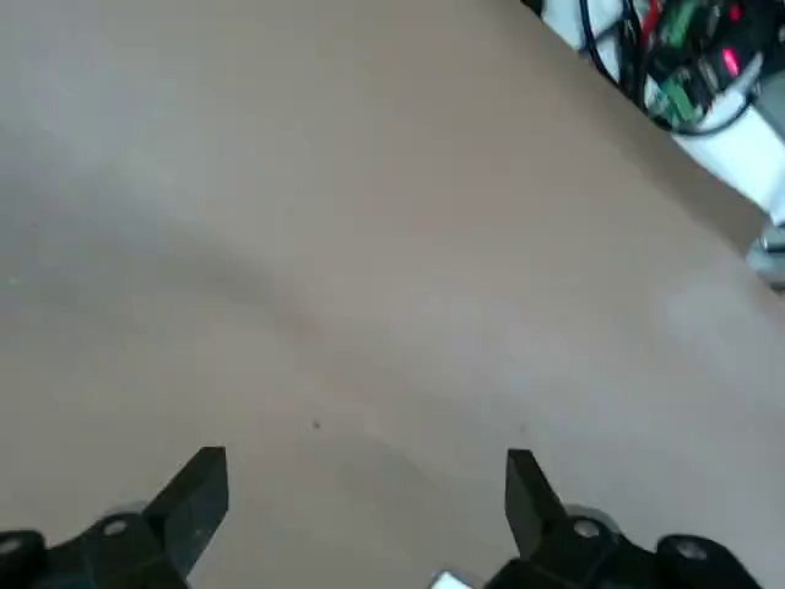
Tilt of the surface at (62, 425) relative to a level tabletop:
0 degrees
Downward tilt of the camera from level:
78 degrees
